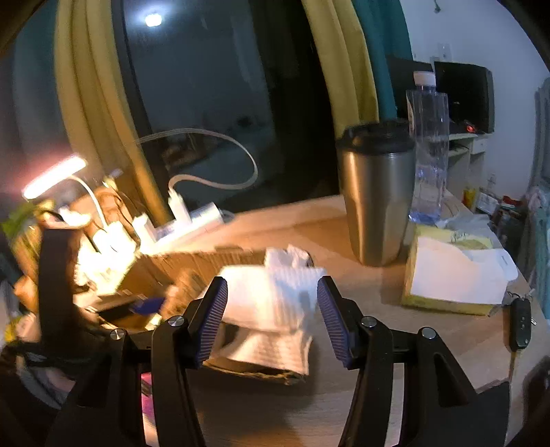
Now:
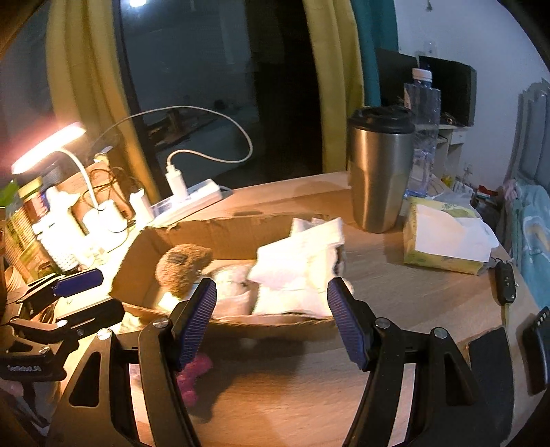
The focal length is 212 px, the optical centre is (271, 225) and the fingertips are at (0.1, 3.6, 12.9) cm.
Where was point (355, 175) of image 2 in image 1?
[348, 203]
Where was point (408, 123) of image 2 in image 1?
[407, 140]
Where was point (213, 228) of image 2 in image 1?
[198, 261]
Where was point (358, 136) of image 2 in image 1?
[346, 160]
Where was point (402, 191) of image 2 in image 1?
[403, 218]
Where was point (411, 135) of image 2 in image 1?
[411, 153]
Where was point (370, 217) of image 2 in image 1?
[366, 250]
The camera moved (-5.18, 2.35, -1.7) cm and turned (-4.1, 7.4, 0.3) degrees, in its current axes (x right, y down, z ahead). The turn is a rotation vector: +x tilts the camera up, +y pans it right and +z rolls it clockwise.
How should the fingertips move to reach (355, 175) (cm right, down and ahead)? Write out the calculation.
Same point in image 1: (348, 203)
Lens distortion: too large to triangulate
Estimated depth ≈ 25.7 cm
Right of the camera ≈ 11.1 cm
Down from the camera ≈ -6.6 cm
From the fingertips = (right, down, depth) − fingertips = (11.1, -6.6, 25.7) − (0.1, 3.6, 12.9) = (11.0, -10.2, 12.8) cm
If I closed now, would that point be between the fingertips? no
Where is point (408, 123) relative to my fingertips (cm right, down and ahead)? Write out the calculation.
Same point in image 1: (407, 140)
Lens distortion: too large to triangulate
Estimated depth ≈ 18.4 cm
Right of the camera ≈ 15.7 cm
Down from the camera ≈ -11.6 cm
From the fingertips = (right, down, depth) − fingertips = (15.7, -11.6, 18.4) − (0.1, 3.6, 12.9) = (15.6, -15.2, 5.5) cm
If I closed now, would that point be between the fingertips? no
